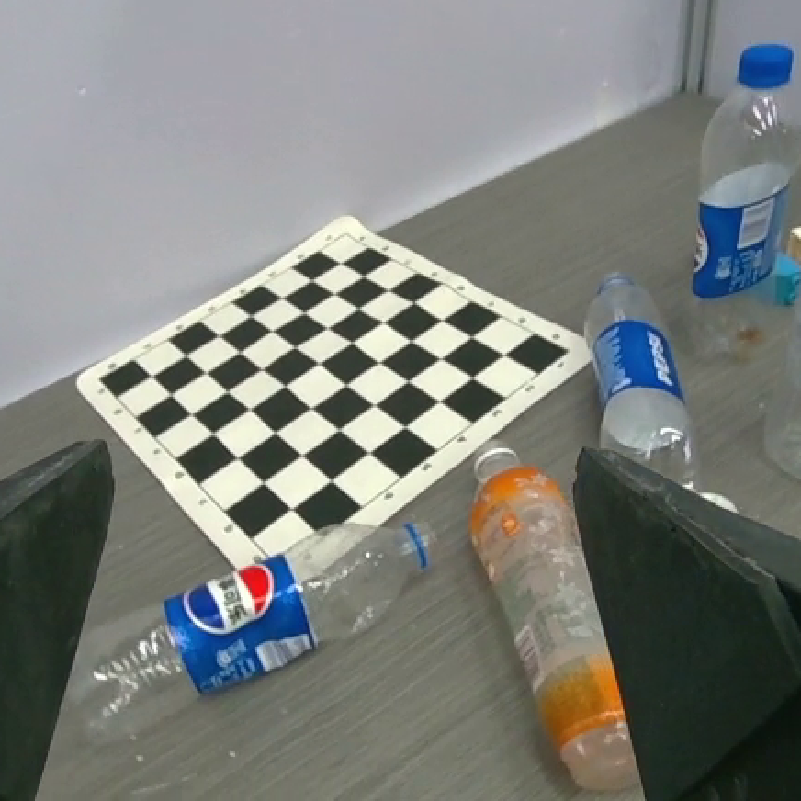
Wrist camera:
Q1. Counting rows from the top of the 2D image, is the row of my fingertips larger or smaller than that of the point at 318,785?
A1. smaller

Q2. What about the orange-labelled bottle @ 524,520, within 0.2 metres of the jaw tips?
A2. no

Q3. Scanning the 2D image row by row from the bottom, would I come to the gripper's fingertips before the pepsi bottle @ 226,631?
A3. no

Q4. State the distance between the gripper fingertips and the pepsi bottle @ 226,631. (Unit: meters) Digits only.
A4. 0.339

